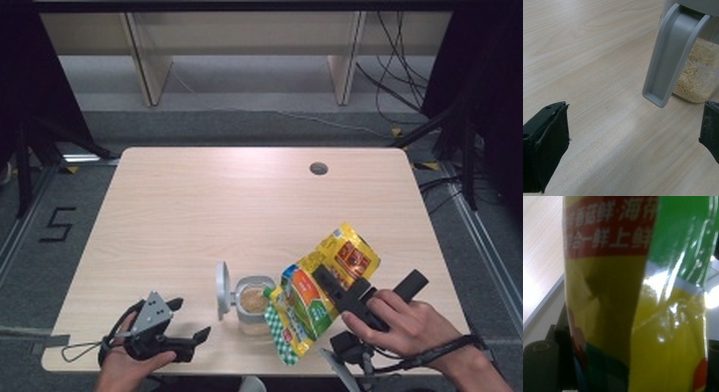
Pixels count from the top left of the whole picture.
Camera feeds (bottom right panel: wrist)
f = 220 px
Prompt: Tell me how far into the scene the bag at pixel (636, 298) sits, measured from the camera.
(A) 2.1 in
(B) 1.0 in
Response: A

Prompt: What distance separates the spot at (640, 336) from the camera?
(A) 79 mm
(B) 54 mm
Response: B

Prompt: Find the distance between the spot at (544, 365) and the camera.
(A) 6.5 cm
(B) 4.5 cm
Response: A

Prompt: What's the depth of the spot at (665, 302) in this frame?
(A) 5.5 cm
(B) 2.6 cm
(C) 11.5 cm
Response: A

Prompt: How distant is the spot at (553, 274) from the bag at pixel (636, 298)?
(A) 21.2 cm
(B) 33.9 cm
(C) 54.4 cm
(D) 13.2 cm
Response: C

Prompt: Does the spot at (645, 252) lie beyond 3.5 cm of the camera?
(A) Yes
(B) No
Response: A

